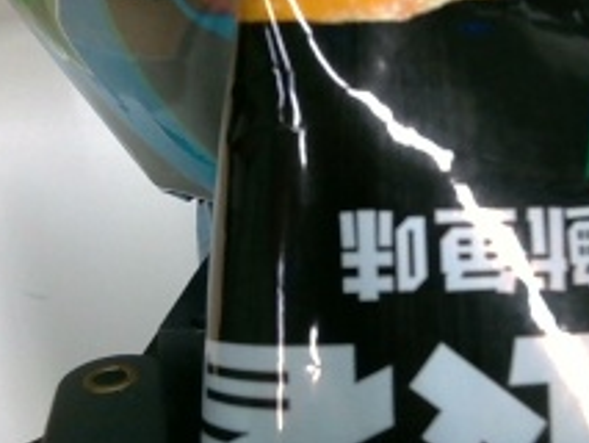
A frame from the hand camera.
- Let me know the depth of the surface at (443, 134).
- about 5.8 centimeters
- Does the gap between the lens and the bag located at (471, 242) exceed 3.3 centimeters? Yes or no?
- yes
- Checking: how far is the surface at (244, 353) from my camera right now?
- about 6.0 centimeters
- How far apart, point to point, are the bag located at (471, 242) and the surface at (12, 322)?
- about 20.7 centimeters
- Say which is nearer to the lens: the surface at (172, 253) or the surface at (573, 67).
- the surface at (573, 67)
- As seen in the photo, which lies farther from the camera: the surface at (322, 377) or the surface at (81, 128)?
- the surface at (81, 128)
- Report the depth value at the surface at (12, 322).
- about 22.6 centimeters
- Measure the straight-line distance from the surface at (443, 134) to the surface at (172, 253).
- about 19.8 centimeters
